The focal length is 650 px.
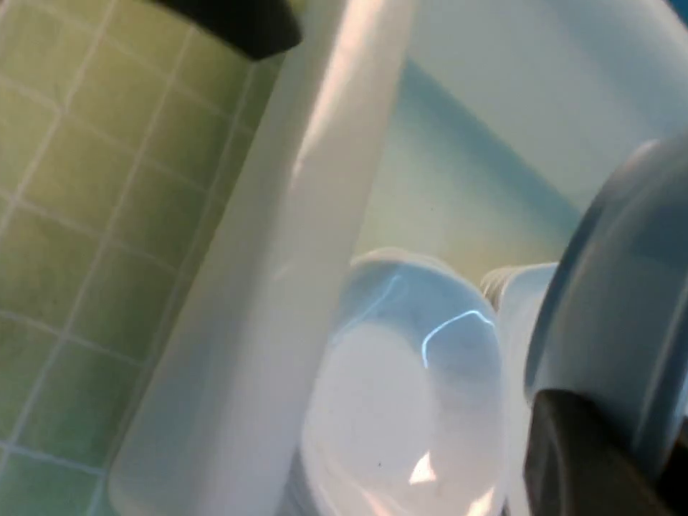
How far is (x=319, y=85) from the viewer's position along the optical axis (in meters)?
0.217

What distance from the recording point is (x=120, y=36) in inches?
13.42

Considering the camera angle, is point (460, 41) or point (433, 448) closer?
point (433, 448)

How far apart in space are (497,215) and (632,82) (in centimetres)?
13.7

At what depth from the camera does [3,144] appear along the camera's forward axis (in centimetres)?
29.2

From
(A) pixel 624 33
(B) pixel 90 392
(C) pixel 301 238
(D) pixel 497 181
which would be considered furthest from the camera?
(D) pixel 497 181

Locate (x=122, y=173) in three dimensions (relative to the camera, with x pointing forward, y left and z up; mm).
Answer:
(324, 110, 42)

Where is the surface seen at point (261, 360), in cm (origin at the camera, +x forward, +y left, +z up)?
(17.4, 2.2, -2.7)

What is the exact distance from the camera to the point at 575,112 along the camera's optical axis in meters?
0.452

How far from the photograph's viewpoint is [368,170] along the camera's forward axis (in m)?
0.222

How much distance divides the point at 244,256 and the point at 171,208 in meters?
0.161

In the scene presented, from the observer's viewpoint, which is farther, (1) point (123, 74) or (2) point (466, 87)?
(2) point (466, 87)

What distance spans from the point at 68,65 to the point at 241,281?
0.199 meters

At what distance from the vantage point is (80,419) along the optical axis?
28.2 cm

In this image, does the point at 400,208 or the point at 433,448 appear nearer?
the point at 433,448

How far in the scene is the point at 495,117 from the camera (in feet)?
1.566

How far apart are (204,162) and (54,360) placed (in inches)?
5.20

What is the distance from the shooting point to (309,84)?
0.713 ft

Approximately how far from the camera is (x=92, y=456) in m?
0.281

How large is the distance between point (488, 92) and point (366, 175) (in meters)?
0.269

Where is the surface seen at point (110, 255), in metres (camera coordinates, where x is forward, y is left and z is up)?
(0.309, 0.110, 0.001)

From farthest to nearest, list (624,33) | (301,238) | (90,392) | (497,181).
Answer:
(497,181) > (624,33) > (90,392) > (301,238)

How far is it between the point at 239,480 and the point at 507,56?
0.348 metres
